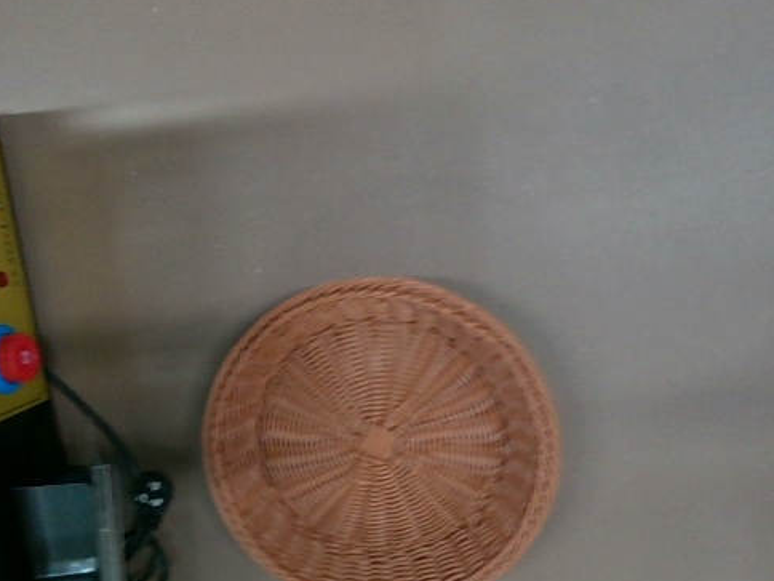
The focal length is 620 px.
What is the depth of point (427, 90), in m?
0.488
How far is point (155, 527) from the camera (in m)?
0.595
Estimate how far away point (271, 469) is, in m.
0.562
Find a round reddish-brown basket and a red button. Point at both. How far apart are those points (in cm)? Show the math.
Round reddish-brown basket: at (383, 431), depth ≈ 53.8 cm
Red button: at (16, 357), depth ≈ 50.9 cm
Difference across the image ≈ 31.0 cm
Depth difference = 53.8 - 50.9 = 2.9 cm
Straight-line distance = √(difference across the image² + depth difference²) = √(31.0² + 2.9²) = 31.1 cm
